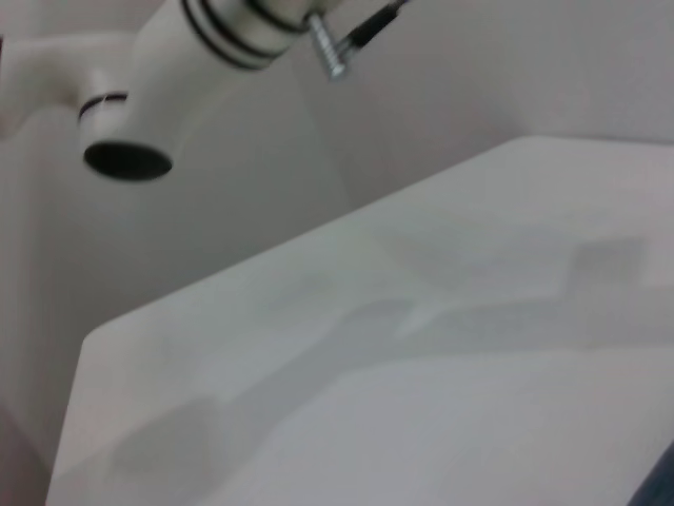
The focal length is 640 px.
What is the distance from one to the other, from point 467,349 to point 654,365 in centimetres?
11.2

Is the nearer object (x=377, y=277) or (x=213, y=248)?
(x=377, y=277)

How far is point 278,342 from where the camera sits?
1.736 feet

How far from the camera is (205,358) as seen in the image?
1.822ft

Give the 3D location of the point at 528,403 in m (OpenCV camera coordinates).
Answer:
(0.097, 0.079, 0.339)

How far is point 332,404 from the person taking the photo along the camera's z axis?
410 millimetres

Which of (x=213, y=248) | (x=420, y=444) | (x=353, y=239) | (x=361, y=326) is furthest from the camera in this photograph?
(x=213, y=248)

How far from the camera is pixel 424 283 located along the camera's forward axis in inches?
20.78

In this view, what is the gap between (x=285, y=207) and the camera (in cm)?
134.3

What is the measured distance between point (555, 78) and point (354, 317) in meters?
0.36

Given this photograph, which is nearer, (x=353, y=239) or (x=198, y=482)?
(x=198, y=482)

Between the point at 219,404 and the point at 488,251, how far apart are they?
251 millimetres

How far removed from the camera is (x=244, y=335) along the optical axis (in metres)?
0.57

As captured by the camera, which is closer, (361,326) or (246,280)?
(361,326)

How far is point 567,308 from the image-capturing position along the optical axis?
1.343 ft

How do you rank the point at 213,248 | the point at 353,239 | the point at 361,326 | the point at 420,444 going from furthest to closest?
the point at 213,248
the point at 353,239
the point at 361,326
the point at 420,444

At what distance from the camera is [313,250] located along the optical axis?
0.72 m

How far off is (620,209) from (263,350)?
311 millimetres

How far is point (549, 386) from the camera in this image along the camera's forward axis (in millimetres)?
345

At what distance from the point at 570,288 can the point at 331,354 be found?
0.574 ft

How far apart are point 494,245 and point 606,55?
0.23 meters

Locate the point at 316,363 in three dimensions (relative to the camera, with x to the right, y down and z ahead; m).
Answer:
(-0.020, 0.080, 0.470)

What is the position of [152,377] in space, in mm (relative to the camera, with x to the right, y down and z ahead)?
(-168, 108, 561)
